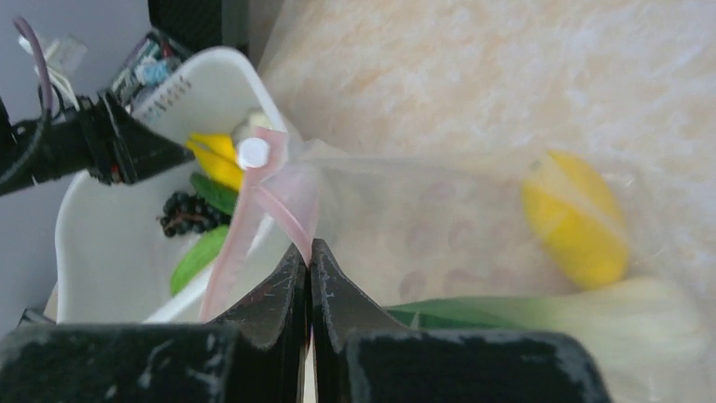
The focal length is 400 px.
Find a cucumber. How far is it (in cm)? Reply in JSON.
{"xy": [203, 252], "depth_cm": 51.5}
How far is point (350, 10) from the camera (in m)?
0.599
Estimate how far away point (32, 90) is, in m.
0.756
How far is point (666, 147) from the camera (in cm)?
33.3
